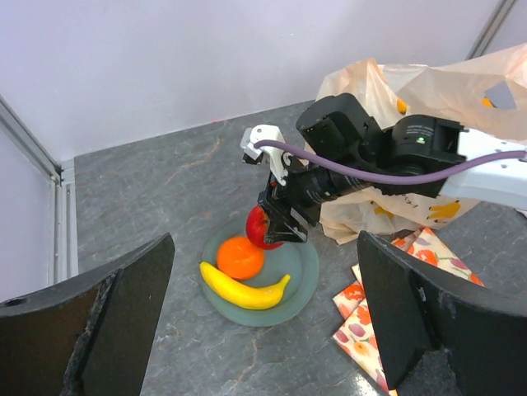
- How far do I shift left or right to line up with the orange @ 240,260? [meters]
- Best guess: 0.046 m left.
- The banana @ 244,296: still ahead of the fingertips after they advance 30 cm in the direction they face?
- No
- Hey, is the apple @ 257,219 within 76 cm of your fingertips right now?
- Yes
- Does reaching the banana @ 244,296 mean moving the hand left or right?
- Left for the banana @ 244,296.
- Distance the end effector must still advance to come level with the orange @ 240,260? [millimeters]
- Still 197 mm.
